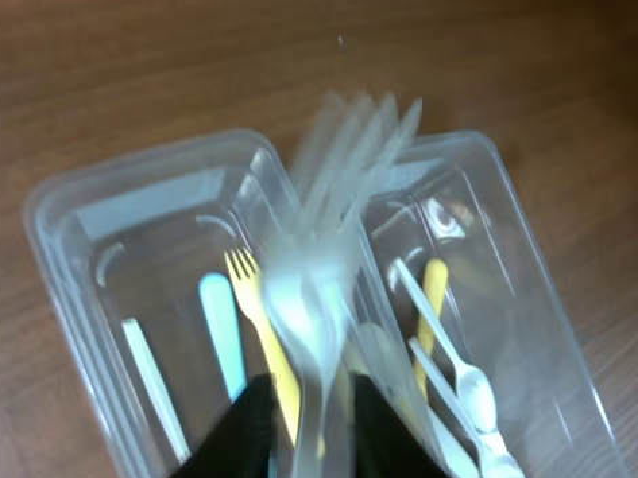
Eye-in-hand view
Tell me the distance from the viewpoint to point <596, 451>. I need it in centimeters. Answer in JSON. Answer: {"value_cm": 40.1}
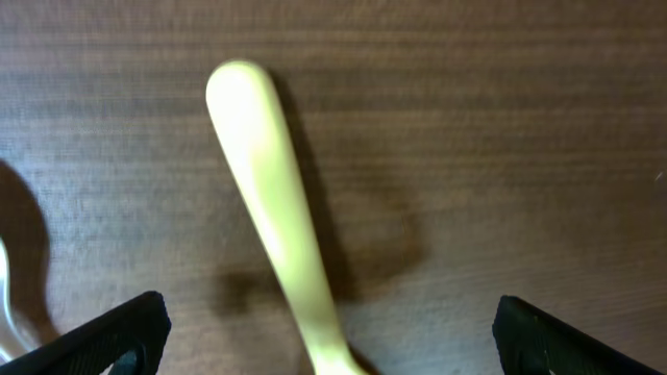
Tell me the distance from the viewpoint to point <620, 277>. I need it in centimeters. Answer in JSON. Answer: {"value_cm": 13.2}
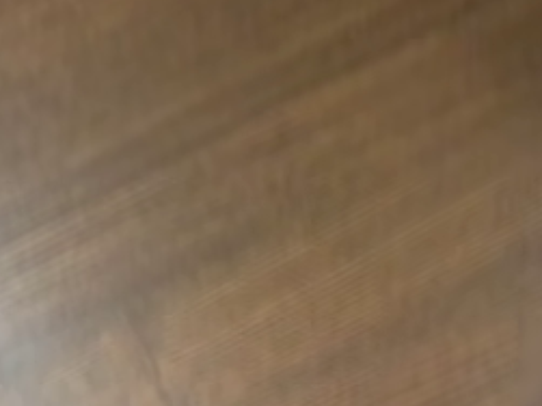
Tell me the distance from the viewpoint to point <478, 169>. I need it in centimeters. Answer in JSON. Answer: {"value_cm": 26.8}
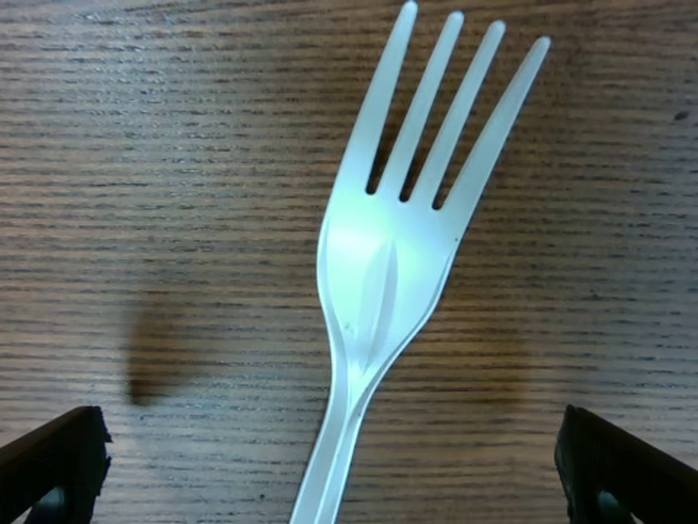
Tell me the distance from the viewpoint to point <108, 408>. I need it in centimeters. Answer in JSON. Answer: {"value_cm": 11.4}
